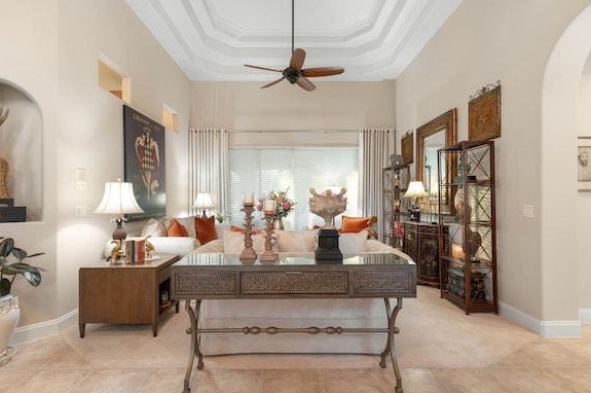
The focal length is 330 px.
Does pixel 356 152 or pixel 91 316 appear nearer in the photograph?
pixel 91 316

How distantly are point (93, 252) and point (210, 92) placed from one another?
4495 millimetres

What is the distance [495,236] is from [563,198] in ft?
2.58

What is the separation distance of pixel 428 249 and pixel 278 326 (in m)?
2.81

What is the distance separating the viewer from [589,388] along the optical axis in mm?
2144

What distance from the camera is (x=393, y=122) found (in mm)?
6986

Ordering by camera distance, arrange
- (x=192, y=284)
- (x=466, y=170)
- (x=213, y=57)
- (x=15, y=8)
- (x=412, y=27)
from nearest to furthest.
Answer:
1. (x=192, y=284)
2. (x=15, y=8)
3. (x=466, y=170)
4. (x=412, y=27)
5. (x=213, y=57)

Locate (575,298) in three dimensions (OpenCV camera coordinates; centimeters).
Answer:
(244, 89, 290)

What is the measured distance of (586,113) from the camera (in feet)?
10.9

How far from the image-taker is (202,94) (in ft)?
22.7

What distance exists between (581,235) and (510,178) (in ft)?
2.84

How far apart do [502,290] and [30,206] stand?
4.70 m

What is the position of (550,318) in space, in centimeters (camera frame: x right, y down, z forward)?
(223, 107, 291)

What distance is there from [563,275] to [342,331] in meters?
2.14

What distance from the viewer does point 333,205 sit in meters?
2.31

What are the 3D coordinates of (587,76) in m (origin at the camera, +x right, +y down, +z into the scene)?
(2.93, -1.20, 3.32)

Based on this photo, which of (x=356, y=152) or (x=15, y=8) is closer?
(x=15, y=8)

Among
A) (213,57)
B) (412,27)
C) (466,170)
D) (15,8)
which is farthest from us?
(213,57)

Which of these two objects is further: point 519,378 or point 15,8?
point 15,8

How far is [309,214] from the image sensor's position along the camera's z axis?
6.93m

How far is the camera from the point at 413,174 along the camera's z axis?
234 inches

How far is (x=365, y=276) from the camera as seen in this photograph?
209cm

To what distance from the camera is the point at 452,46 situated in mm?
4468
